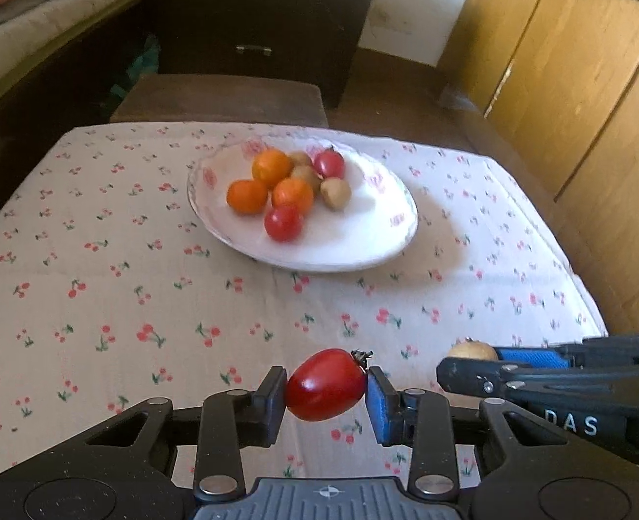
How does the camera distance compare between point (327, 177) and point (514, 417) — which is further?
point (327, 177)

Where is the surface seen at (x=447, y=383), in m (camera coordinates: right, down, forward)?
(0.068, 0.064, 0.178)

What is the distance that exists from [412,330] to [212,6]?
935 mm

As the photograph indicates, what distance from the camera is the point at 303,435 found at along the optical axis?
18.8 cm

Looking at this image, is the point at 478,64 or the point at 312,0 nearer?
the point at 312,0

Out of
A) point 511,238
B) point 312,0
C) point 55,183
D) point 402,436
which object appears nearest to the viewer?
point 402,436

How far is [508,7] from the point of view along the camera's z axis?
34.14 inches

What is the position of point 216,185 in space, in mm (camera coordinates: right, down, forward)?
(-87, -63, 297)

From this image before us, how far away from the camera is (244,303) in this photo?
0.24m

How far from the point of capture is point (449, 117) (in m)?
1.27

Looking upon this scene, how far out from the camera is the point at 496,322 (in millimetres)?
277

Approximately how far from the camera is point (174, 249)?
0.852 ft

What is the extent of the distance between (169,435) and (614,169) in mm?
894

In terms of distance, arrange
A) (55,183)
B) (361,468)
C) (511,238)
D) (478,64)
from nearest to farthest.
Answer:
(361,468) < (55,183) < (511,238) < (478,64)

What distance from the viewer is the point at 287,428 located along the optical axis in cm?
18.9

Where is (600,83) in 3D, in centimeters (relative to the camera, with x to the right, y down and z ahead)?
(65.3, -44.0, 60.1)

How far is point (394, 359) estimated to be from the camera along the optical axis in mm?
235

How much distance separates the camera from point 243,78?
1.667ft

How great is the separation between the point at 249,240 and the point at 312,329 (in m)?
0.08

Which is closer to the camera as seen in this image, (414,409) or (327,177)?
(414,409)

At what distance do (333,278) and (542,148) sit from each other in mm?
865

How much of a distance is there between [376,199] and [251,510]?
12.05 inches

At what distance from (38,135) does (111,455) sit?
0.47 meters
